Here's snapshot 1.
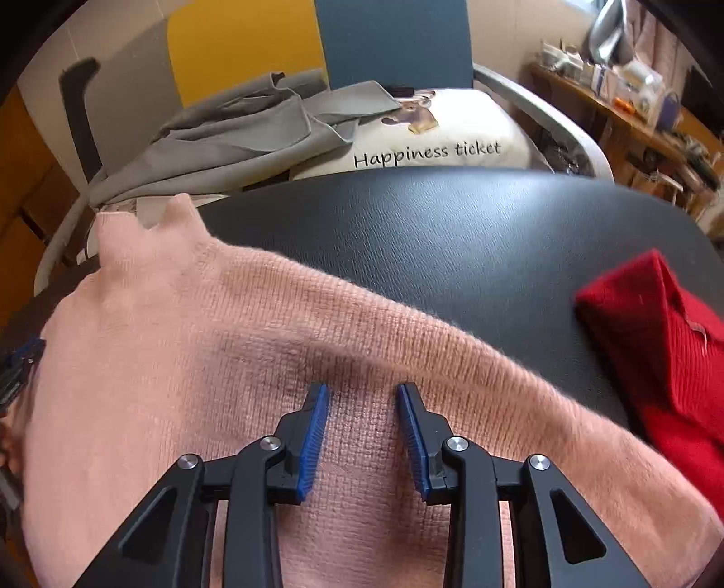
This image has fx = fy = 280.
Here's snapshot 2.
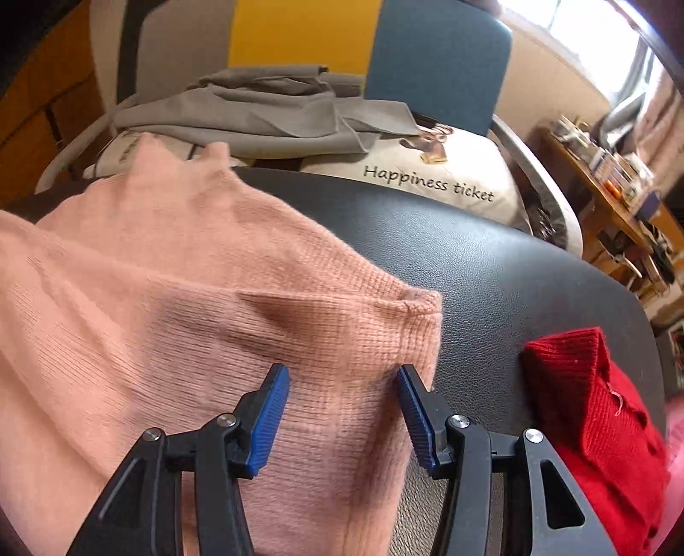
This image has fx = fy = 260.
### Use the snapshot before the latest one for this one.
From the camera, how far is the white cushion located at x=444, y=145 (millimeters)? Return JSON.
{"value_mm": 401}

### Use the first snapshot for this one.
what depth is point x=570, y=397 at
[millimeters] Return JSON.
{"value_mm": 118}

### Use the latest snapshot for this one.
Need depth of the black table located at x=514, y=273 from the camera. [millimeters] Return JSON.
{"value_mm": 205}

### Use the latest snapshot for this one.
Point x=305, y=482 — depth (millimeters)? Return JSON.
{"value_mm": 93}

